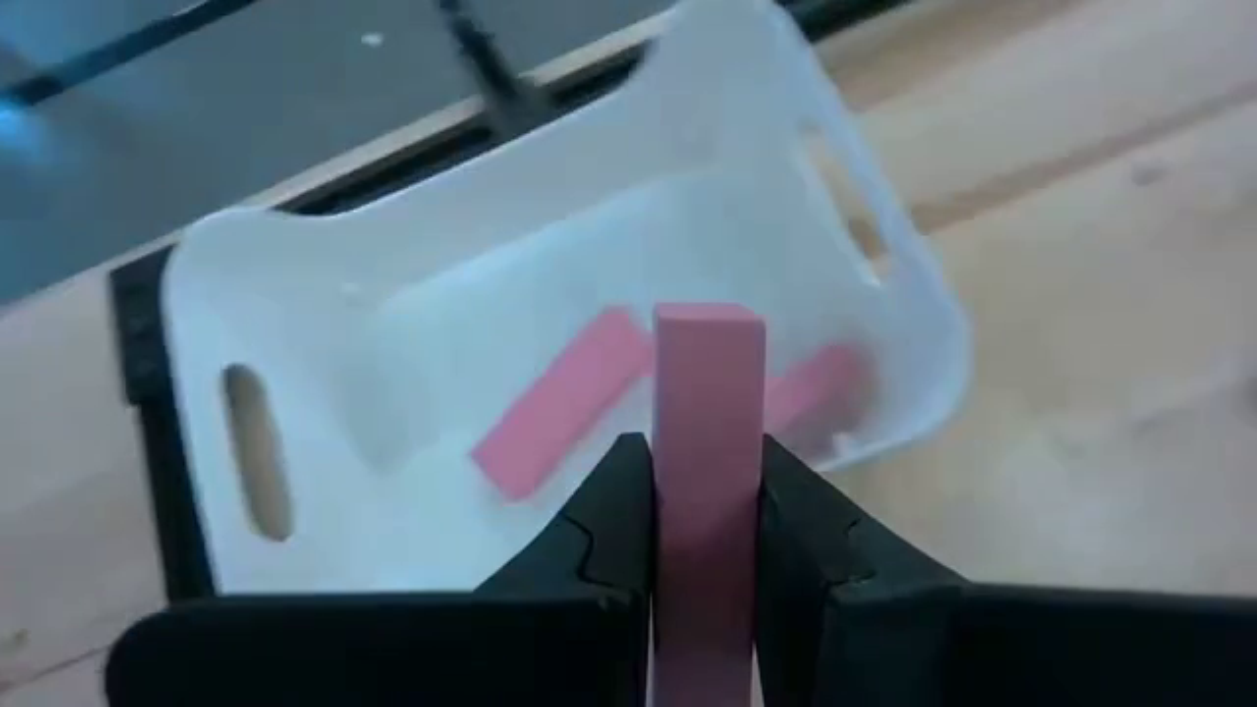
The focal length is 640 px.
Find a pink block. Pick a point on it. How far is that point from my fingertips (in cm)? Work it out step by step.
Where the fingertips would meet: pixel (691, 470), depth ≈ 11.0 cm
Pink block: pixel (710, 334), depth ≈ 8.0 cm
Ahead = object depth − fingertip depth = 8.0 − 11.0 = -3.0 cm
Right of the fingertips ≈ 0.0 cm
Down from the fingertips ≈ -2.2 cm
Distance = √(ahead² + right² + down²) = √((-3.0)² + 0.0² + (-2.2)²) = 3.7 cm
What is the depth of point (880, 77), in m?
0.256
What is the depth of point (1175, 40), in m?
0.240
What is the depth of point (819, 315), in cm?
23.6
